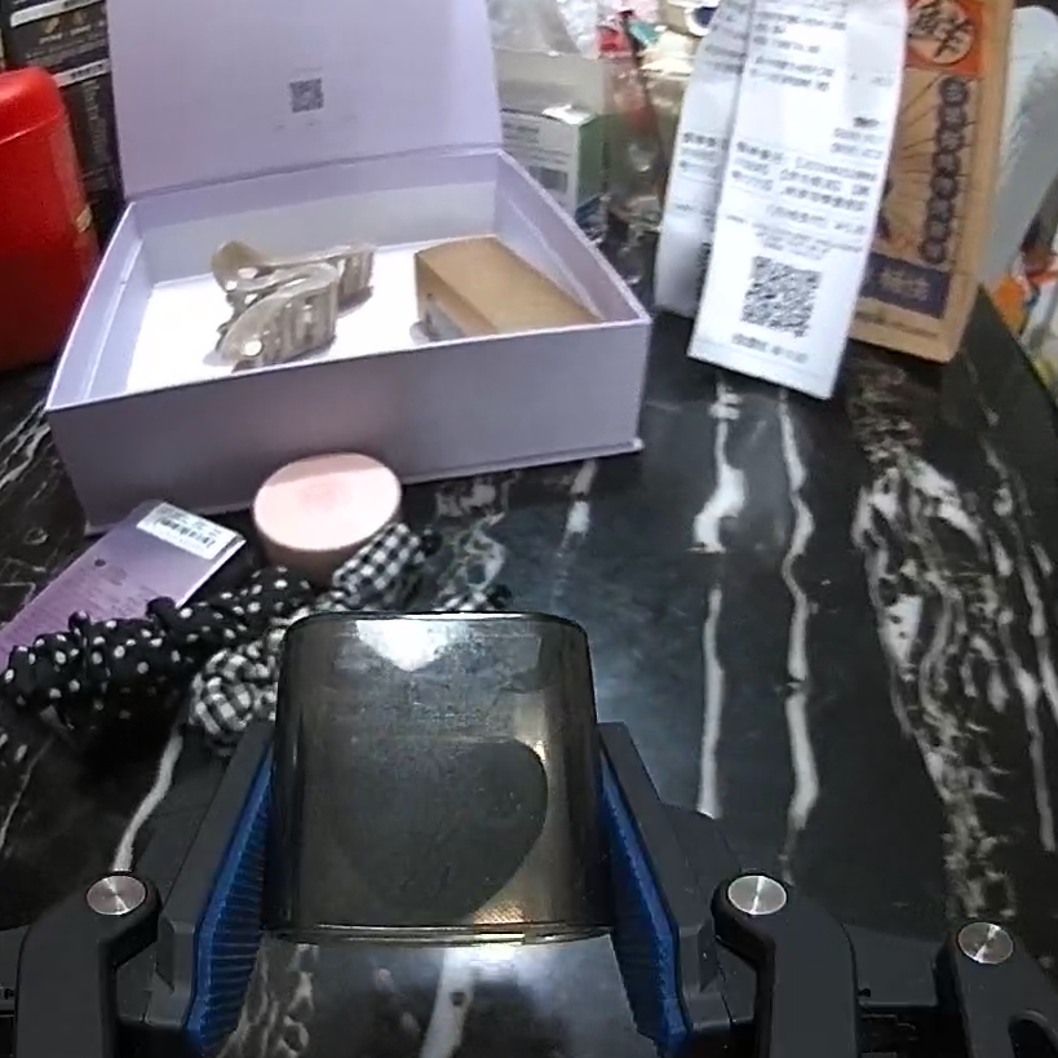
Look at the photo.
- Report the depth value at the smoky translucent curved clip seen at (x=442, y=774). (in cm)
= 9.7
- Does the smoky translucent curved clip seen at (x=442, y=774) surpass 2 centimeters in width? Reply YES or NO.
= YES
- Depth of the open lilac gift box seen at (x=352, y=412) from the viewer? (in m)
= 0.276
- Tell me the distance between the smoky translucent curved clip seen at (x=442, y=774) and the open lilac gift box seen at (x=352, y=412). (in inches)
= 7.7
